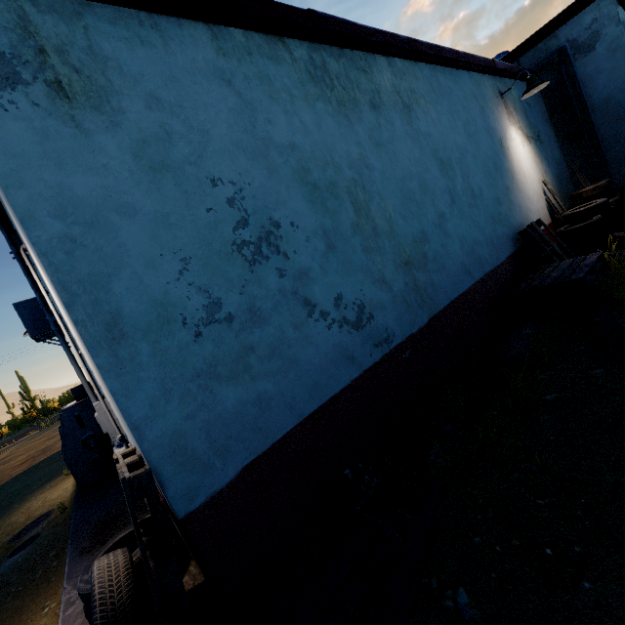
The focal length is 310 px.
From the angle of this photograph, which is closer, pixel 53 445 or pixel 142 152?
pixel 142 152

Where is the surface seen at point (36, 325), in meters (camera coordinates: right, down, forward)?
(-4.02, 0.19, 4.55)

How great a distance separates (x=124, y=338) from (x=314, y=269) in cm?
152

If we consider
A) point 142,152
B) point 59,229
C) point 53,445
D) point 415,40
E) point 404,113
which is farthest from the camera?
point 53,445

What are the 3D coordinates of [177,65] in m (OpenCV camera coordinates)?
(-1.00, -1.82, 2.30)

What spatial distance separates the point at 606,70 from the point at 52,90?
34.9ft

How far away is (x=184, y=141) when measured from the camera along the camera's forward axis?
7.30ft

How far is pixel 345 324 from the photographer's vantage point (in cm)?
278

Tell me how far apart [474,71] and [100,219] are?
6800 millimetres

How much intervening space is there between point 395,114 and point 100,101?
3246 mm

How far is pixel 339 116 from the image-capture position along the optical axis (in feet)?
10.7

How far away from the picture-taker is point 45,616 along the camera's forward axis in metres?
2.93

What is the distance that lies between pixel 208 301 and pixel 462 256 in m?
3.50

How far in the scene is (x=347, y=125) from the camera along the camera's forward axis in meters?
3.31

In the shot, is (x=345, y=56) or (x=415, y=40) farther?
(x=415, y=40)

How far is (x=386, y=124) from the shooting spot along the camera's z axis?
373 cm

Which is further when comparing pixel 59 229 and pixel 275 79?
pixel 275 79

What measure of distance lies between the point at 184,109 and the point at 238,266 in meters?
1.20

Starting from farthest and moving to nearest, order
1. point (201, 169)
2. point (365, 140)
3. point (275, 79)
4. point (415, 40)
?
point (415, 40)
point (365, 140)
point (275, 79)
point (201, 169)

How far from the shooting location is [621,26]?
6742 millimetres

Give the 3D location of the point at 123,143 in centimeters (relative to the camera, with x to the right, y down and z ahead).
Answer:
(-120, -108, 199)

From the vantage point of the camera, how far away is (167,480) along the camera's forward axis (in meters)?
1.79

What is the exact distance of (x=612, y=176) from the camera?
24.9ft
